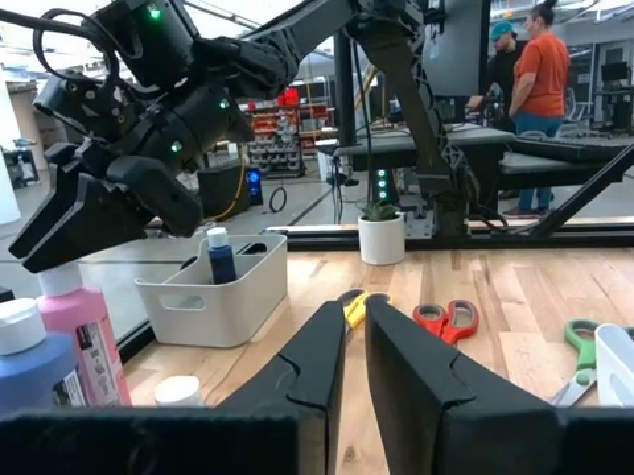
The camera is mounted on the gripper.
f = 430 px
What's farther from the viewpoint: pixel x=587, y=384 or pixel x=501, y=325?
Between pixel x=501, y=325 and pixel x=587, y=384, the one that lies farther from the camera is pixel x=501, y=325.
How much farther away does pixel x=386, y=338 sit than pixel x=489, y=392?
How much farther pixel x=386, y=338 is than pixel x=489, y=392 from the camera: 0.9 inches.
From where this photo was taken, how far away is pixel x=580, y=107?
The depth at pixel x=580, y=107 is 185.3 inches.
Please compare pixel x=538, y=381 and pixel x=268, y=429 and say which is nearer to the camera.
Looking at pixel x=538, y=381 and pixel x=268, y=429, what sits nearer the lens is pixel x=268, y=429.
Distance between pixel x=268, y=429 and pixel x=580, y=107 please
Measured in 3D, the distance from pixel x=268, y=429 to pixel x=580, y=107 is 224.3 inches.
